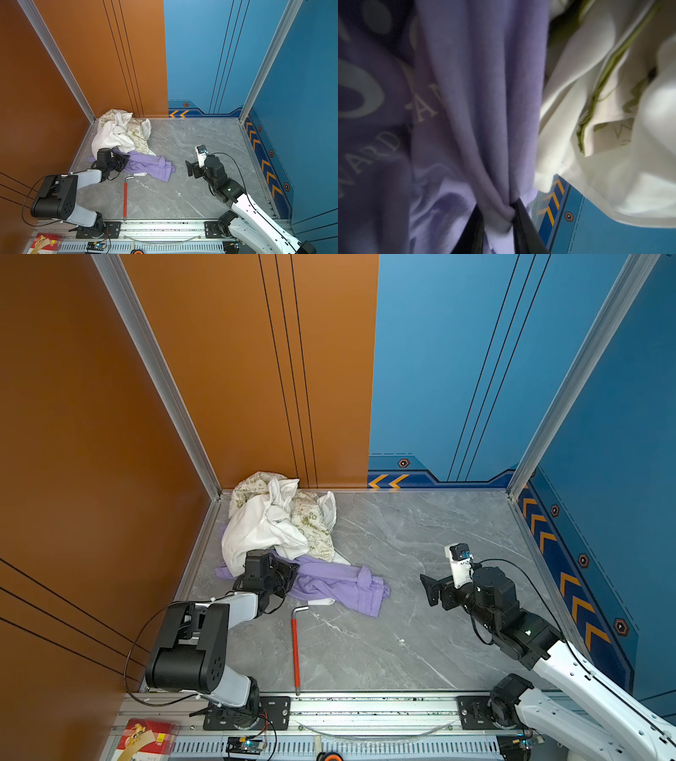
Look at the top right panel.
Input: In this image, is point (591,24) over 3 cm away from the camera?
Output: yes
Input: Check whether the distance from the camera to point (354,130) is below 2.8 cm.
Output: no
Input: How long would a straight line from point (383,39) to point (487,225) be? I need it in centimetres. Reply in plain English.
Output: Measured point to point, point (383,39) and point (487,225) are 8.9 cm apart.
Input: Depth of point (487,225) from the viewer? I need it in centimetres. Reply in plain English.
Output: Point (487,225) lies at roughly 7.2 cm from the camera.
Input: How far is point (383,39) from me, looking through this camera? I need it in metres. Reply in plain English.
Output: The range from the camera to point (383,39) is 0.051 m.
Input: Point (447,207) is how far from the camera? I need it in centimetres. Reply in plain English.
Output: The estimated depth of point (447,207) from the camera is 9.8 cm.
